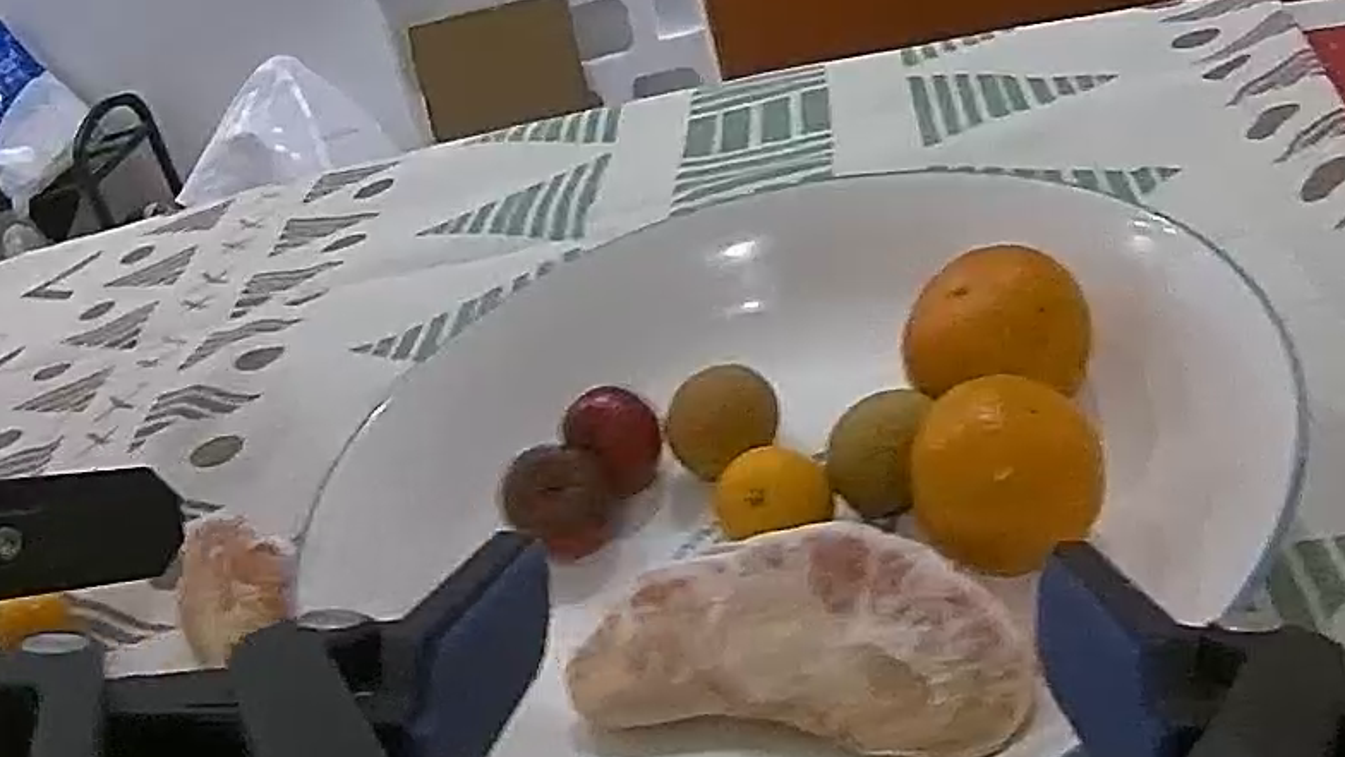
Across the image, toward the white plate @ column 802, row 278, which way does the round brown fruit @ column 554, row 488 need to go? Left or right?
right

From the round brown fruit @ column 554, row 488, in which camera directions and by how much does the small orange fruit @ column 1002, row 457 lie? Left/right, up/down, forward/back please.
right by 92 mm, up by 14 mm and back by 45 mm

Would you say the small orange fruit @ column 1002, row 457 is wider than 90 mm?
no

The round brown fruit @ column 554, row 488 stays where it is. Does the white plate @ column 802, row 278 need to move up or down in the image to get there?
down

